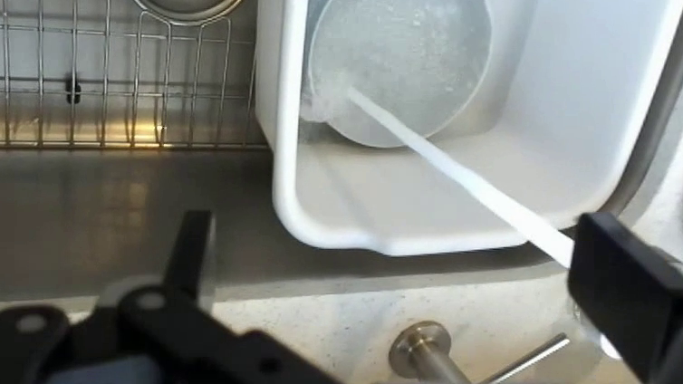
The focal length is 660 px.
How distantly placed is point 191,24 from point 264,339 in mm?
522

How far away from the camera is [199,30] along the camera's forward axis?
23.03 inches

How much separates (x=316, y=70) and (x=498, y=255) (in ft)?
0.71

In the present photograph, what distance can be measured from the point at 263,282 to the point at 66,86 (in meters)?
0.26

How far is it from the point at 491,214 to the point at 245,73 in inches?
10.12

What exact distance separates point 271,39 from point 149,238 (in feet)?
0.59

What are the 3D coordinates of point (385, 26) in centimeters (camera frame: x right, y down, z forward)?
(3.7, -14.4, 58.1)

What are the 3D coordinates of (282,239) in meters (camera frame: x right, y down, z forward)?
(-0.048, 0.038, 0.533)

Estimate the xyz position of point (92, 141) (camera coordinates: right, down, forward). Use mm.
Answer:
(-229, -46, 591)

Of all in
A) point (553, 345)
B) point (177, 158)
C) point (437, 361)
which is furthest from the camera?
point (177, 158)

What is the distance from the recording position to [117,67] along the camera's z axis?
0.57 metres

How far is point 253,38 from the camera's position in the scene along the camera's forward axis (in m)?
0.61

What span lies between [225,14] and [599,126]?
344 millimetres

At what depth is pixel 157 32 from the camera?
573mm

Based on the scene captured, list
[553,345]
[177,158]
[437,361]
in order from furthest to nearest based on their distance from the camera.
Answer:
[177,158]
[553,345]
[437,361]

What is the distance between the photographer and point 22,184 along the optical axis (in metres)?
0.54

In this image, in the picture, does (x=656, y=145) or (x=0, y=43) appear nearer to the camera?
(x=0, y=43)

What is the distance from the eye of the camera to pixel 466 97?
642 mm

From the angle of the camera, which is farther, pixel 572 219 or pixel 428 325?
pixel 572 219

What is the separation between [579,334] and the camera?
0.60 metres

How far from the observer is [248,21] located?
1.976ft

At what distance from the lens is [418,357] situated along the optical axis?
0.53 metres

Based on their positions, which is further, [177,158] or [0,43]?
[177,158]
